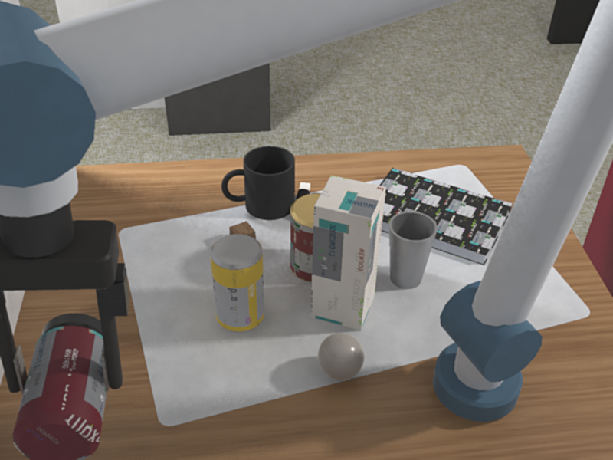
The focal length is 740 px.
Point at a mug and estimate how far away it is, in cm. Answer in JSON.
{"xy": [266, 188], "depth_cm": 112.2}
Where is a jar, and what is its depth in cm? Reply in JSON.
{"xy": [63, 392], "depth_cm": 55.3}
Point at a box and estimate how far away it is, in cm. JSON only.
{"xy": [345, 251], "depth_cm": 90.6}
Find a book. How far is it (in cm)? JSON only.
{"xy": [451, 211], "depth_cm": 115.3}
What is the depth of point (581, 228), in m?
2.614
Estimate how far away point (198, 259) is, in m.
1.089
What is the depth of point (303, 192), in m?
1.189
